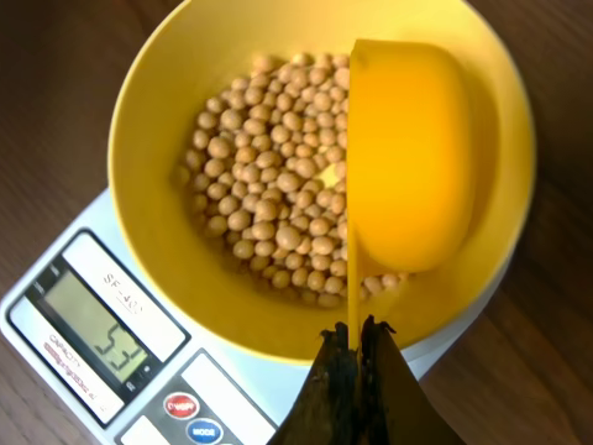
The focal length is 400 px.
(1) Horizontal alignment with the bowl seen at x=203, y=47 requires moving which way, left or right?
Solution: Left.
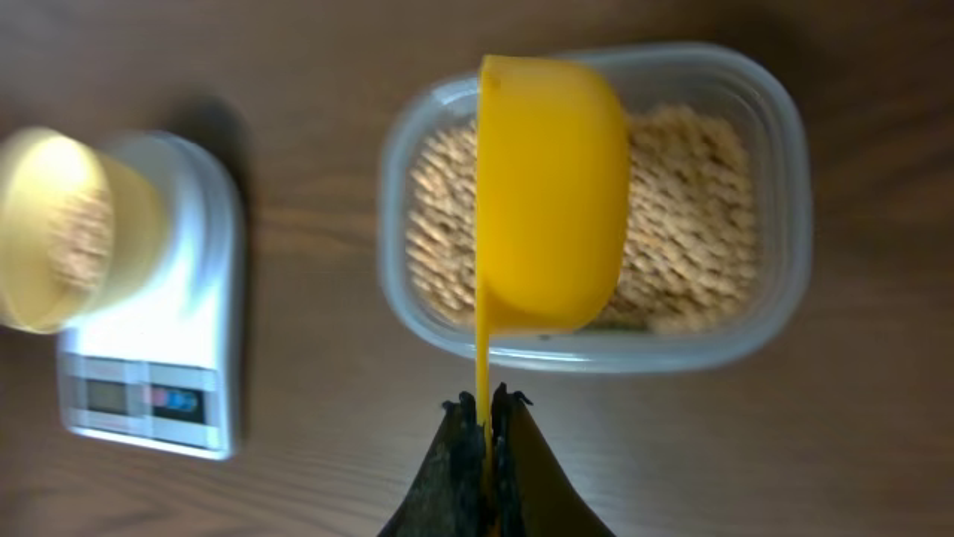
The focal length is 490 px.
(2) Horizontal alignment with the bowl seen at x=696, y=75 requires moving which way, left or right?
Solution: Right.
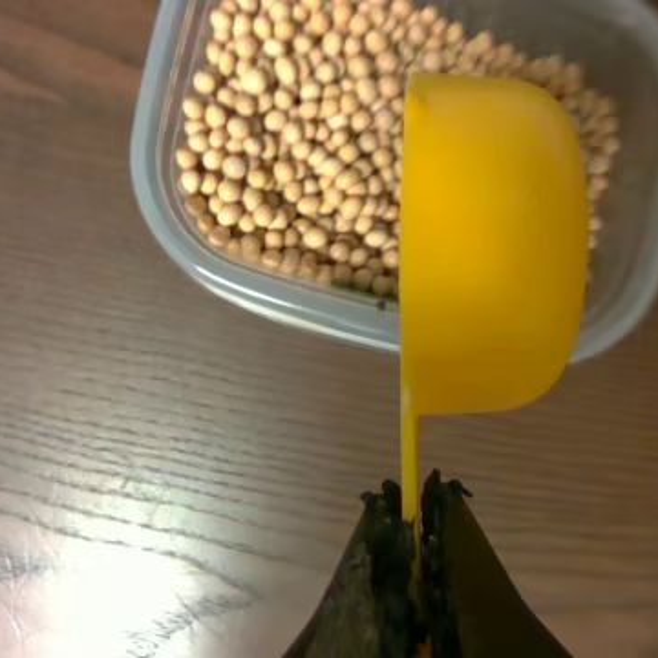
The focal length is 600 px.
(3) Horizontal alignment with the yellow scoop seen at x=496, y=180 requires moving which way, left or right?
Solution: Right.
